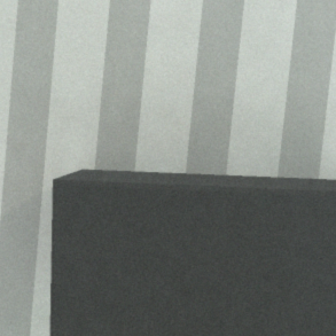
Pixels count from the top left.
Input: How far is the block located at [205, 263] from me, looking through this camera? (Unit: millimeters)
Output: 148
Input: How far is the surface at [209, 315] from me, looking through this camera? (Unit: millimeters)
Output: 149
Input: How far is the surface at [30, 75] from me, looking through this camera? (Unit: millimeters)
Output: 178
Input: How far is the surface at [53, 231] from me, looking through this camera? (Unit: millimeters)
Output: 153
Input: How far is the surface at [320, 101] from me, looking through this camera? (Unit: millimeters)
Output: 166
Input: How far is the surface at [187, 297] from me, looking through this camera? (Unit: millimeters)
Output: 149
